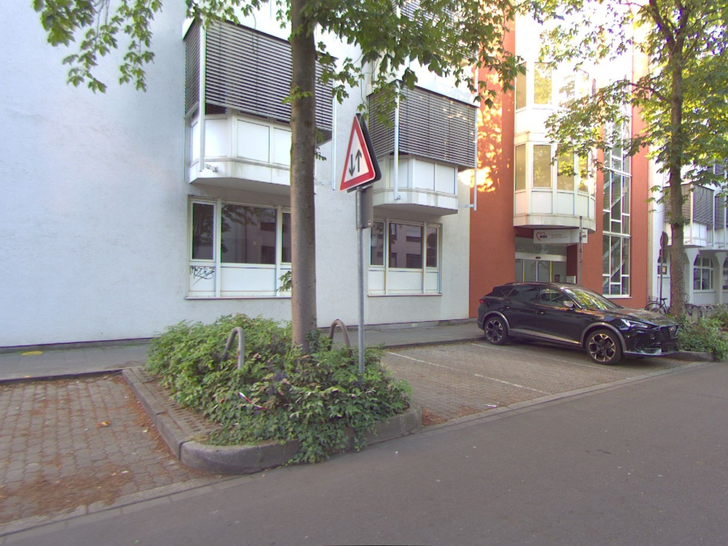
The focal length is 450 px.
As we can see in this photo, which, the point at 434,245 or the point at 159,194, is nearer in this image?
the point at 159,194

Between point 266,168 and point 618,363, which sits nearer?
point 618,363

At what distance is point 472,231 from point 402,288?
365 centimetres

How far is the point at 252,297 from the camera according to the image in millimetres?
10487

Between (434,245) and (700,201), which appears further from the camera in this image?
(700,201)

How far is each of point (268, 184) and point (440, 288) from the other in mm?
6359

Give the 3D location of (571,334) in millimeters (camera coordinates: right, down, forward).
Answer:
(4331, 1243, 9195)

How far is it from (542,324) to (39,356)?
953cm

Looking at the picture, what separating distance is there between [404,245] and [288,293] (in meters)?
12.1

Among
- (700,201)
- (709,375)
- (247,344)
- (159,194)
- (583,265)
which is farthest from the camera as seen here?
(700,201)

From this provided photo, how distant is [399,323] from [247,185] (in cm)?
562

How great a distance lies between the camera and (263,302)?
10623 millimetres

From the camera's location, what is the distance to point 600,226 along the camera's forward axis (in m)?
23.9

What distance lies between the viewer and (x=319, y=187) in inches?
449

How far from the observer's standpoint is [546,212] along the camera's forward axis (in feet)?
51.5

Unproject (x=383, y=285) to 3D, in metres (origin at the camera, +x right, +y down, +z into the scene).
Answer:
(0.57, 0.35, 12.69)

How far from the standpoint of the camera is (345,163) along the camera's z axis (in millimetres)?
4888

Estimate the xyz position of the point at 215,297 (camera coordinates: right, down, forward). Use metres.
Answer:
(-3.27, 0.51, 10.01)

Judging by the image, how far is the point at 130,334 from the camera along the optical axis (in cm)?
905

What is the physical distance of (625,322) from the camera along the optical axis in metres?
8.26

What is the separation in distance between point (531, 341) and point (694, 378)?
4.14 metres

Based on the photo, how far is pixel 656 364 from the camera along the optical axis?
836 cm

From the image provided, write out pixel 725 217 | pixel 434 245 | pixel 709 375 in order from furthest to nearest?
pixel 725 217, pixel 434 245, pixel 709 375
